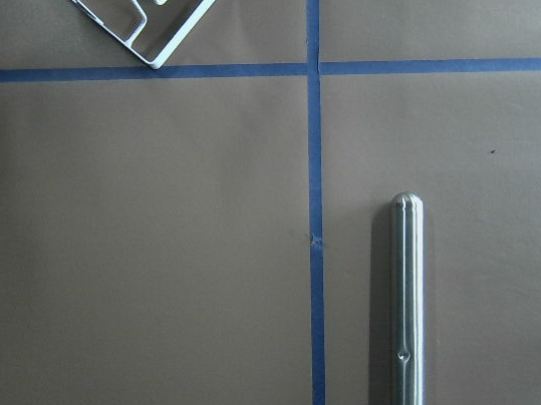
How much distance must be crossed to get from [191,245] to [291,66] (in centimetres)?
15.8

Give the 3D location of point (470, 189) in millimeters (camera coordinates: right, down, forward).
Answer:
(153, -10, 356)

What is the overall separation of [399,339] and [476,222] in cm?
10.7

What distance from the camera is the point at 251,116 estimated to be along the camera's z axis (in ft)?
1.185

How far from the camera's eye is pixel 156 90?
0.363m

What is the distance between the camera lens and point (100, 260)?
36.3 cm

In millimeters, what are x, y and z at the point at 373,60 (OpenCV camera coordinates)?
(80, -110, 359)

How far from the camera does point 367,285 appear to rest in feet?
1.174

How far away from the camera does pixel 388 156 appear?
35.8 centimetres

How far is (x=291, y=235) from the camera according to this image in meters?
0.360

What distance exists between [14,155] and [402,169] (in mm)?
302

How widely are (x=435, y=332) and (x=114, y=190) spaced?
270 millimetres

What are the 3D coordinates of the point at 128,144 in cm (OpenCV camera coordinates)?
(-11.0, -4.5, 36.4)

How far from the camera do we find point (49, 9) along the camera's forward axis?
366 millimetres

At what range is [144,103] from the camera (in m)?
0.363

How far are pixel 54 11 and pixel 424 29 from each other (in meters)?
0.287

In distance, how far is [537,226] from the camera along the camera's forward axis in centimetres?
35.5

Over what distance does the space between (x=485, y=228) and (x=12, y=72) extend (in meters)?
0.386
